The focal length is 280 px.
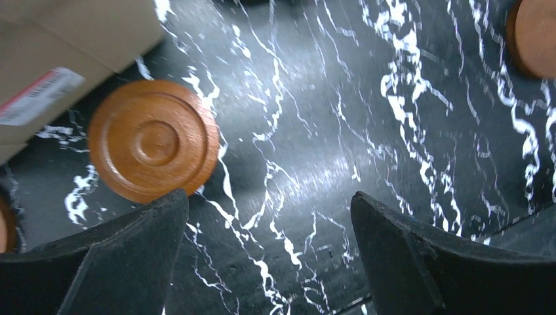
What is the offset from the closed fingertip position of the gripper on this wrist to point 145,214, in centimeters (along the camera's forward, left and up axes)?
(-4.5, 4.5, -0.2)

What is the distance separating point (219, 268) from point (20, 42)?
0.742 ft

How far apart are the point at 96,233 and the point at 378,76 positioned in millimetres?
286

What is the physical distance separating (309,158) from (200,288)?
0.17 meters

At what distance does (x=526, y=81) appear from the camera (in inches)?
12.90

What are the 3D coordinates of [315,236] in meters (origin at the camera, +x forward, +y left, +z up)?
(0.292, -0.044, -0.078)

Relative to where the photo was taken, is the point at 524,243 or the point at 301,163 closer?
the point at 301,163

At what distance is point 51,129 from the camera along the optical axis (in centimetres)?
24.1

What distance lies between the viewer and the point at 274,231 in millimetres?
284

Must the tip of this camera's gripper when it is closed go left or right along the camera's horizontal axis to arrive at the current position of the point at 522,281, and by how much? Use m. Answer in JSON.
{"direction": "right", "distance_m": 0.046}

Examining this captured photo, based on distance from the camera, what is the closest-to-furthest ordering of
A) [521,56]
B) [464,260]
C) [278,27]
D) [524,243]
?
[464,260] < [278,27] < [521,56] < [524,243]

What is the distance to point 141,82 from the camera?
242 millimetres

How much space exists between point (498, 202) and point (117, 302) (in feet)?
1.32

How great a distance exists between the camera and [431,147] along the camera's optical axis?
311 millimetres

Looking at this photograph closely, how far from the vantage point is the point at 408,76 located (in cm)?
30.0

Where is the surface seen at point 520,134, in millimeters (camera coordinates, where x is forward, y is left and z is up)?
(332, -294, 30)

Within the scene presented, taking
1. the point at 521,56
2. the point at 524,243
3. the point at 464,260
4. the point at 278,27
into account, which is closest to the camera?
the point at 464,260

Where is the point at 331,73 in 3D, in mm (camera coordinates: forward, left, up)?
(284, -59, 87)

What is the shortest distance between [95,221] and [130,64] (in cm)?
14.3

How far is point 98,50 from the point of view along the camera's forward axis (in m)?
0.18

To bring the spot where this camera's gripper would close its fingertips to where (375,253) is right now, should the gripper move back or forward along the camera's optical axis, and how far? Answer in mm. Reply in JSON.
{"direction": "back", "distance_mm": 36}

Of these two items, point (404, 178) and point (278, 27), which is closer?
point (278, 27)

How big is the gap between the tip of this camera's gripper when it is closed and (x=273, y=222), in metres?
0.14

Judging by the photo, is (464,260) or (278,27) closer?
(464,260)

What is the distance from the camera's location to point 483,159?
1.064 ft

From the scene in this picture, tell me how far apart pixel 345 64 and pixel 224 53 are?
0.394 feet

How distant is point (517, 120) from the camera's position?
1.081 feet
